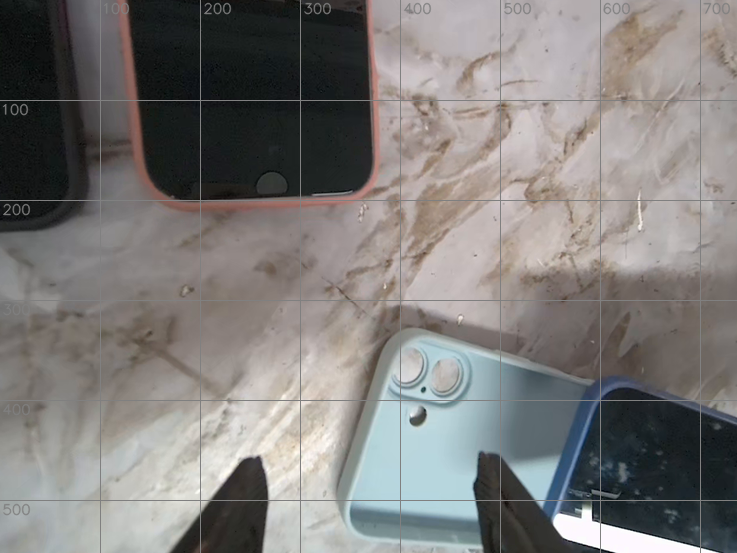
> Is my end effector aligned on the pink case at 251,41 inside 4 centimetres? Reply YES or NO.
NO.
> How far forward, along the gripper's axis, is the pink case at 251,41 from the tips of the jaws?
7.4 centimetres ahead.
